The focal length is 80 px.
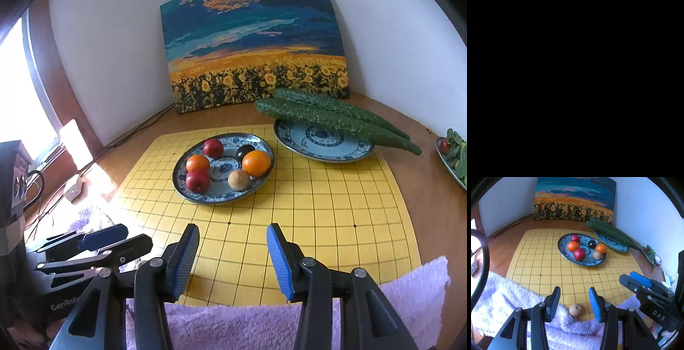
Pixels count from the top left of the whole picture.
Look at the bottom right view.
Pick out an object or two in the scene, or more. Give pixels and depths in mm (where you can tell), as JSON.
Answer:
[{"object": "yellow grid board", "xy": [545, 262], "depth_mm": 194}, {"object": "small tan fruit", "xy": [575, 309], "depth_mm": 122}, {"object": "lilac fluffy towel", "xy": [504, 304]}]

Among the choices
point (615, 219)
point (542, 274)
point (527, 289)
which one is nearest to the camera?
point (527, 289)

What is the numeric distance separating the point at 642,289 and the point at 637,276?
70 mm

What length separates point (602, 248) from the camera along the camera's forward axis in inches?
8.63

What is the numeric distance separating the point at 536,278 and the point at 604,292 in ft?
0.512

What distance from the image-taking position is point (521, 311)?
64mm

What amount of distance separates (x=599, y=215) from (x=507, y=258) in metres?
0.521

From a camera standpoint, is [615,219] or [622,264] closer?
[622,264]

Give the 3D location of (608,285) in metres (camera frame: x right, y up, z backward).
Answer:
(0.088, -0.045, -0.188)

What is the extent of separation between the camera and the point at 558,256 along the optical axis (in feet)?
0.698

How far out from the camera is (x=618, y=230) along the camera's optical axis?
30.9 cm

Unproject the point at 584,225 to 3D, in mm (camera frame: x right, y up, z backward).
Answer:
(58, 221, -382)

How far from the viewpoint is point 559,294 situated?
10.9 cm

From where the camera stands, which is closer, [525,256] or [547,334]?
[547,334]

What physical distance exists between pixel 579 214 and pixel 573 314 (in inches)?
18.21

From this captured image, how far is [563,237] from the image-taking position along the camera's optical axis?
24.5cm

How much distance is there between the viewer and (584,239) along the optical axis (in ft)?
0.910

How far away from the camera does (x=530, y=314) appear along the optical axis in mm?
66
